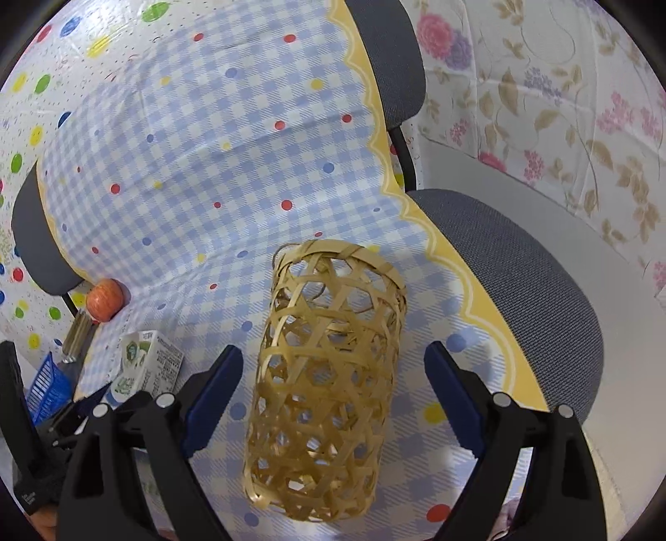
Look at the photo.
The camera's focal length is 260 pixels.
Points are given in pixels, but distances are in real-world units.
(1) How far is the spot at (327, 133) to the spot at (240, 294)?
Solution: 21.8 centimeters.
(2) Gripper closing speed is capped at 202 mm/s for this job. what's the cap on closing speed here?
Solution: The closing speed is capped at 202 mm/s.
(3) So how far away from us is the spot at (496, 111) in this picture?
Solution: 31.2 centimeters.
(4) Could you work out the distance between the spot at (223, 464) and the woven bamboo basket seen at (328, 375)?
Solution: 12.6 centimeters.
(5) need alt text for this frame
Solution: A wrist-camera view of a gripper open around an item on a cloth-draped office chair, with a few other things off to the left.
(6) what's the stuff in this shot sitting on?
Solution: a checked, polka-dot cloth over a chair
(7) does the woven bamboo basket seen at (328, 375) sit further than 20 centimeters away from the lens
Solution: Nope.
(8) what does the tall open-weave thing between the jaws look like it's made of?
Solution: It looks like thin strips of bamboo or a similar wood.
